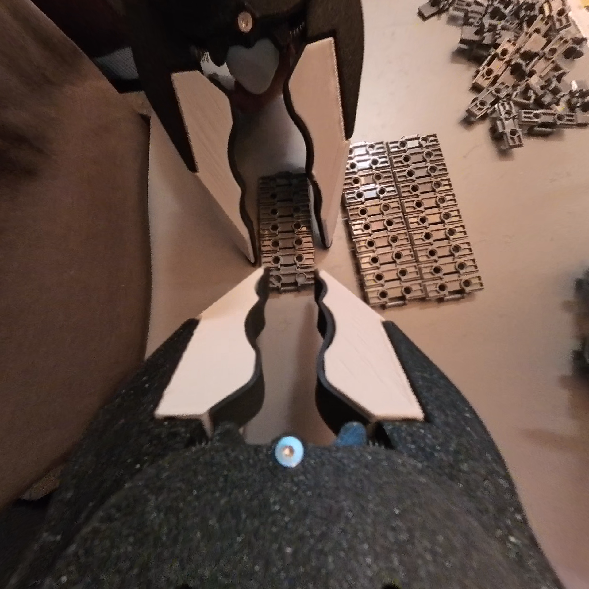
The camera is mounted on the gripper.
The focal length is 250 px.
Question: What depth does the camera see the strip at [286, 229] at in centimetres? Reply in plain English.
Answer: 17.6 cm, roughly.

Question: Where along the depth axis is the surface at [573, 44], counting from the camera in centimetres? Reply in plain English.
Answer: It's about 18.9 cm away.

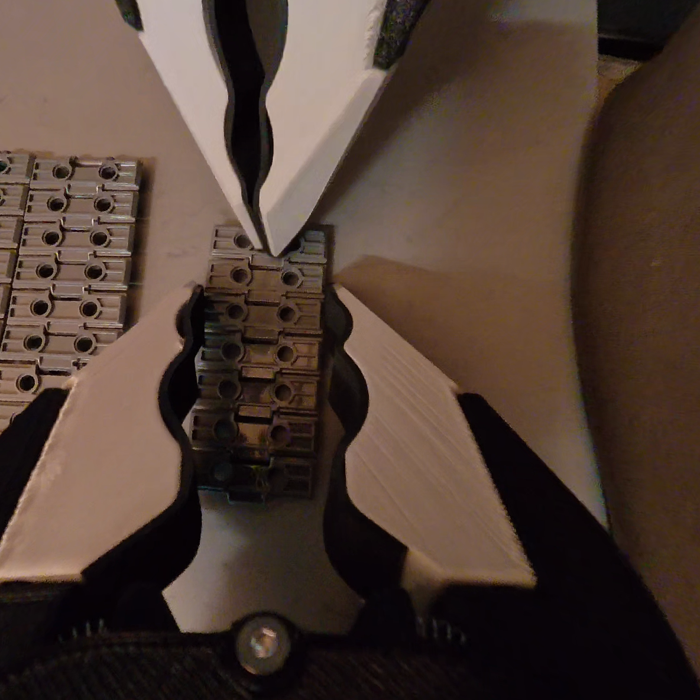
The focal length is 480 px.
Question: What depth does the camera see the surface at [538, 100] at in centimetres? Reply in plain English.
Answer: 18.3 cm, roughly.

Question: Where along the depth axis is the tabletop at [48, 34], counting from the camera in centimetres? Reply in plain English.
Answer: It's about 16.6 cm away.

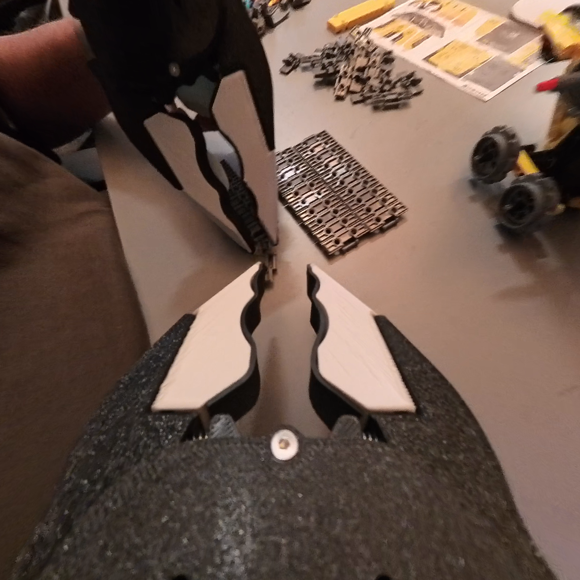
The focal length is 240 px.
Question: What depth does the camera see the open booklet at [455, 40] at in centimetres? Reply in plain English.
Answer: 28.2 cm, roughly.

Question: Where along the depth axis is the surface at [472, 0], counting from the camera in centimetres? Reply in plain English.
Answer: It's about 30.8 cm away.

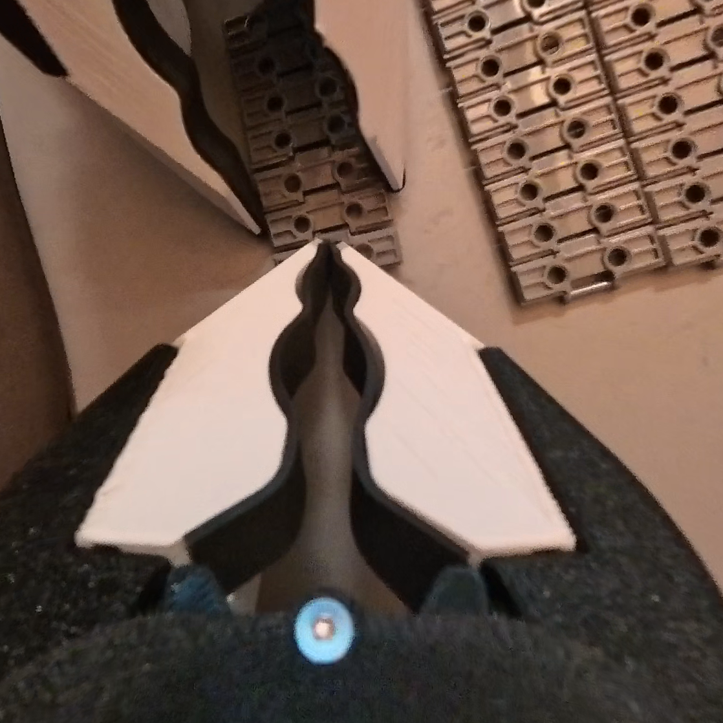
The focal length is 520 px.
Question: What depth does the camera see the surface at [307, 683] at in centimetres? Reply in plain English.
Answer: 5.3 cm, roughly.

Question: Where along the depth axis is the strip at [306, 148], counting from the camera in centimetres? Reply in plain English.
Answer: It's about 15.0 cm away.

